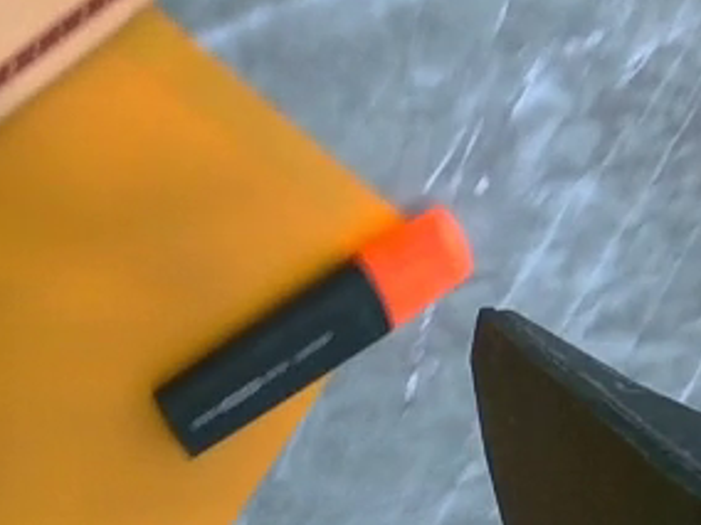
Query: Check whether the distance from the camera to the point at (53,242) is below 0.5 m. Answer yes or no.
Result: Yes
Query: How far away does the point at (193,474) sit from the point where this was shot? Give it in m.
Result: About 0.290 m
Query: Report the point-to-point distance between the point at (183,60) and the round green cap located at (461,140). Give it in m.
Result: Round green cap not found
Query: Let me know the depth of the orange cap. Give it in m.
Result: About 0.297 m
